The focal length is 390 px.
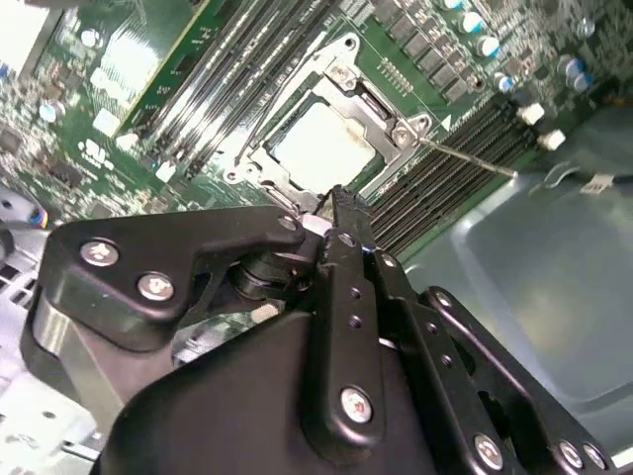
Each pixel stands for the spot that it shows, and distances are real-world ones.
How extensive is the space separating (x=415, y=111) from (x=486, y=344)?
0.138 metres

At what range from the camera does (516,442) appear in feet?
0.281

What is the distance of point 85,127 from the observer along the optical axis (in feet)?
0.685

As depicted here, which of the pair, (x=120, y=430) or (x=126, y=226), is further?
(x=126, y=226)

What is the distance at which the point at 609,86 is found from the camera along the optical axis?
199mm

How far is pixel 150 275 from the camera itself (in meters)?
0.071

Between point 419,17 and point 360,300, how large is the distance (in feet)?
0.500

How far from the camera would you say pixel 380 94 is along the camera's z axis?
0.197 m

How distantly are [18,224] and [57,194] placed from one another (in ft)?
0.089

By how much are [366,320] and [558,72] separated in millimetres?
186

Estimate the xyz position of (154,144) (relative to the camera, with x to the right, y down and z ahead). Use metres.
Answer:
(-0.083, -0.047, 0.203)

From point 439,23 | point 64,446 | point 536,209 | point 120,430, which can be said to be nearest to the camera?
point 120,430

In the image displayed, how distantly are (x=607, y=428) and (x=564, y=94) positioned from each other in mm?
160

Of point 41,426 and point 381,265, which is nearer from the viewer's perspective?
point 381,265

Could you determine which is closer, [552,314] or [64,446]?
[552,314]

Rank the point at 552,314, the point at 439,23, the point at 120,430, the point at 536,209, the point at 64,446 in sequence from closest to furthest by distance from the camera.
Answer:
the point at 120,430, the point at 552,314, the point at 439,23, the point at 536,209, the point at 64,446

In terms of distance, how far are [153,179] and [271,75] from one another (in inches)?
3.58

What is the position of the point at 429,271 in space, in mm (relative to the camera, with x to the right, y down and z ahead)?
(69, 21, 235)

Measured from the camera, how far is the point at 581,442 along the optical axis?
3.27 inches

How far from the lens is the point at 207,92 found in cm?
19.7

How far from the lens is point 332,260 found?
0.352ft

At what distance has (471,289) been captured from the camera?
0.204 metres

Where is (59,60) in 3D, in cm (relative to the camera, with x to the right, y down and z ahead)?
(-12.5, -8.6, 19.1)
